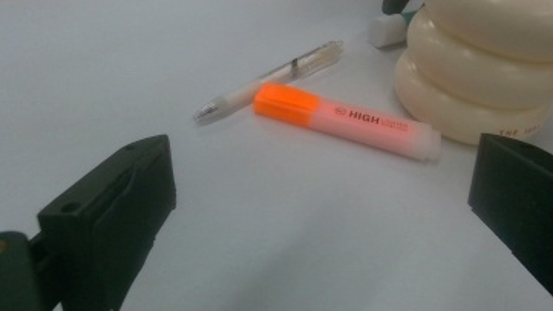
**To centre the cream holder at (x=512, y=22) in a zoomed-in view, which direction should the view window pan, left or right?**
right

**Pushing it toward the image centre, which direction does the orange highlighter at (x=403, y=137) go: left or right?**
left

